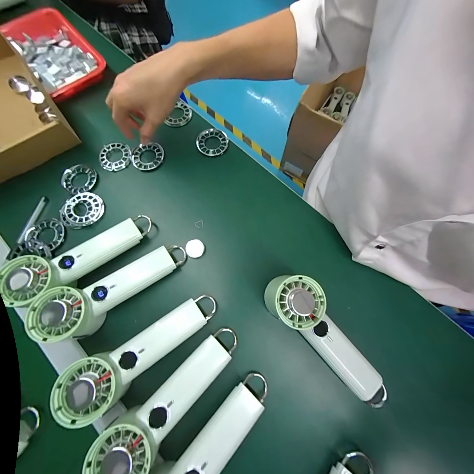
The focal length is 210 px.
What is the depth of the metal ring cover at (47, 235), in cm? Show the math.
Edges: (24, 237), (65, 237)
True size ≈ 6.7 cm
Size in the image = 65 - 24 = 41 px
Distance = focal length * true size / size in the image = 210 * 6.7 / 41 = 34.3 cm
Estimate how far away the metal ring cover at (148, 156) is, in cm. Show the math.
Edges: (131, 156), (164, 156)
True size ≈ 6.2 cm
Size in the image = 164 - 131 = 33 px
Distance = focal length * true size / size in the image = 210 * 6.2 / 33 = 39.5 cm
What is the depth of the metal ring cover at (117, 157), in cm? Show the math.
Edges: (98, 157), (131, 157)
True size ≈ 6.0 cm
Size in the image = 131 - 98 = 33 px
Distance = focal length * true size / size in the image = 210 * 6.0 / 33 = 38.2 cm
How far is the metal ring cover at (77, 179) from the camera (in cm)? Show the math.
Edges: (60, 179), (98, 179)
True size ≈ 6.6 cm
Size in the image = 98 - 60 = 38 px
Distance = focal length * true size / size in the image = 210 * 6.6 / 38 = 36.5 cm
